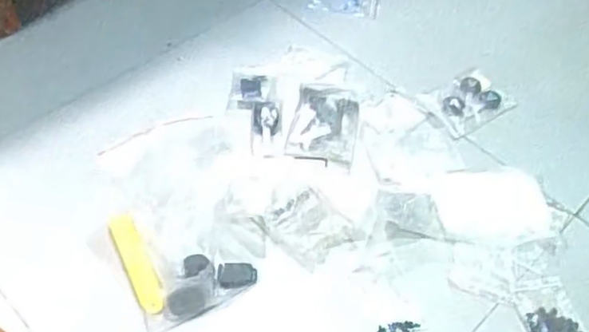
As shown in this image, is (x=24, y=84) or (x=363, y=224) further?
(x=24, y=84)

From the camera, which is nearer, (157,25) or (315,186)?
(315,186)

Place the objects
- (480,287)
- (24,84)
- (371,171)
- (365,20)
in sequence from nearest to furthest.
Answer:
(480,287), (371,171), (24,84), (365,20)

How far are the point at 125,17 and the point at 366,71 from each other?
378 millimetres

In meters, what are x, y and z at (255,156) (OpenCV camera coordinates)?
(-0.051, -0.013, 0.822)

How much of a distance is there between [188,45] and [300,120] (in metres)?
0.234

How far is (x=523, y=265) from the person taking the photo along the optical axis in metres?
0.746

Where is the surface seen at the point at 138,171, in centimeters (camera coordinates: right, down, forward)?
(-16.2, 0.5, 64.2)

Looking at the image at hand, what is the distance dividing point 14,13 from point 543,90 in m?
0.797

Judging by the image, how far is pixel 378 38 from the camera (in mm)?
1005

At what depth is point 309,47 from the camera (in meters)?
0.966

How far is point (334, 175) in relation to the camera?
0.807m

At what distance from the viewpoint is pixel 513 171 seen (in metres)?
0.831

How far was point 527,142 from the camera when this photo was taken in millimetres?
868

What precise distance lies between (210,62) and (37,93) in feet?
0.830

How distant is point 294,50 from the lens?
950 mm

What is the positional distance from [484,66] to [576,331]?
43.0cm

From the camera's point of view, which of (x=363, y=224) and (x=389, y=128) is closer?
(x=363, y=224)

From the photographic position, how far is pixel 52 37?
3.008 feet

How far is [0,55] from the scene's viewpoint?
0.908 metres

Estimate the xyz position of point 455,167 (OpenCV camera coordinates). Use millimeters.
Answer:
(214, 2, 824)

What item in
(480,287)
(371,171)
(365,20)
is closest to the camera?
(480,287)

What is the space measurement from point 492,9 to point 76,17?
69.2 cm
